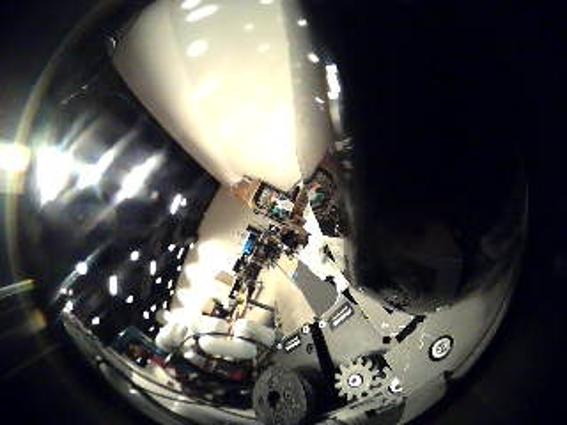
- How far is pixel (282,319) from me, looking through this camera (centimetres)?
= 195.9
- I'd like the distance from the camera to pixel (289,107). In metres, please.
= 0.787
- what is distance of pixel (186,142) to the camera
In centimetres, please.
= 252.4
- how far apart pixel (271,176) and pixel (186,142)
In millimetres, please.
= 2369
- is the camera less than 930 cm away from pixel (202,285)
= yes
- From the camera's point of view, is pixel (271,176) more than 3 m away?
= no
